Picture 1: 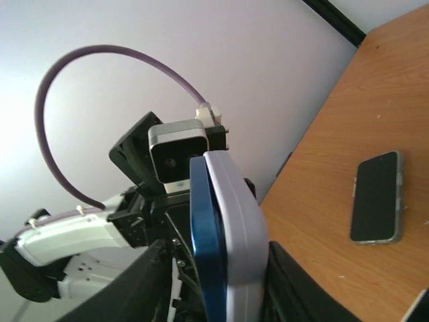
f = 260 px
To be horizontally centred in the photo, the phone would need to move left.
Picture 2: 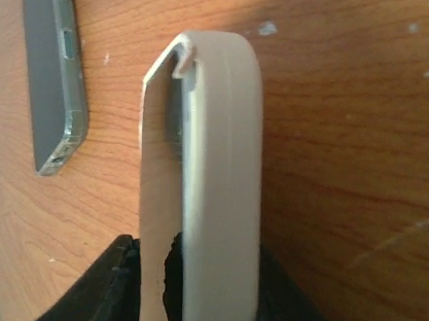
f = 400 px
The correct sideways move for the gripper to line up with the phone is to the left.
